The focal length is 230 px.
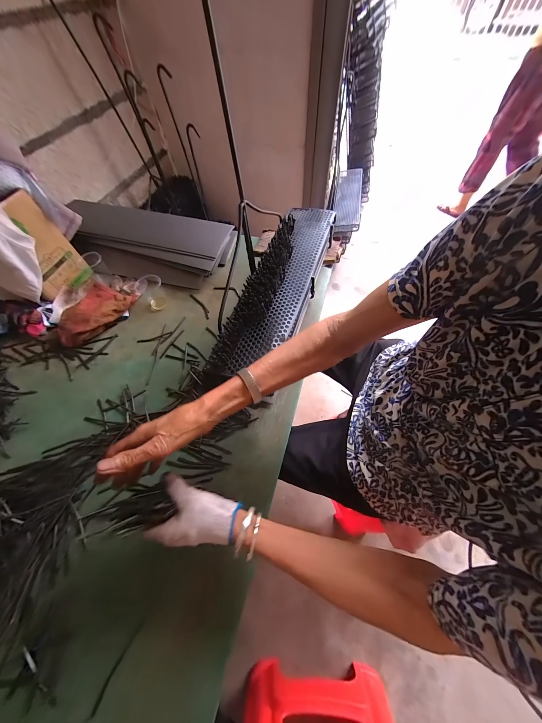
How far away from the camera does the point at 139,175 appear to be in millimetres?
1166

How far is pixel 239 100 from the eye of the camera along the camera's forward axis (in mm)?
832

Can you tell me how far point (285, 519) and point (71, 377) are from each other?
84.2 cm

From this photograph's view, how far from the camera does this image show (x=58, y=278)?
2.152 feet

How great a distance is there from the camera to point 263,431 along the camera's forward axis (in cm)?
47.0

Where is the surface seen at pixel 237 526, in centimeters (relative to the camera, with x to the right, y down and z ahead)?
(-4.4, 22.0, 30.9)

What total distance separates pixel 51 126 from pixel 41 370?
92.1cm

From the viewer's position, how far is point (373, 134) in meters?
1.646

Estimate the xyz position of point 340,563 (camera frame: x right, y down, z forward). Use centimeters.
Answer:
(8.3, 24.2, 27.5)

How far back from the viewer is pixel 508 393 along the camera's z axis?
184mm

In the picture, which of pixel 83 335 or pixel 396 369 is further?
pixel 83 335

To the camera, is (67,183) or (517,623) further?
(67,183)

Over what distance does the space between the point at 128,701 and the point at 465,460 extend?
0.528 meters

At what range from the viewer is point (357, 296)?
1421mm

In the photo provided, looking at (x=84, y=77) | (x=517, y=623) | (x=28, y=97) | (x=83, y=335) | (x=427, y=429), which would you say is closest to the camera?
(x=517, y=623)

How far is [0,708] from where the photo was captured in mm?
301

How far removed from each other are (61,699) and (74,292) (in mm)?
825

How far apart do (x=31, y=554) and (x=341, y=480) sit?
55.7 cm

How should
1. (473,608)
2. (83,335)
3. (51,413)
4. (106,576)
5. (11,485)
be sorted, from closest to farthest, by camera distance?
(473,608) → (106,576) → (11,485) → (51,413) → (83,335)

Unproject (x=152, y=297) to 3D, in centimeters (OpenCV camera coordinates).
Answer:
(-33.9, -18.4, 65.9)

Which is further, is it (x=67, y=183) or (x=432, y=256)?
(x=67, y=183)

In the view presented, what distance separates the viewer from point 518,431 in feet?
0.584

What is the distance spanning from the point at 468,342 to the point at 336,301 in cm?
130.0
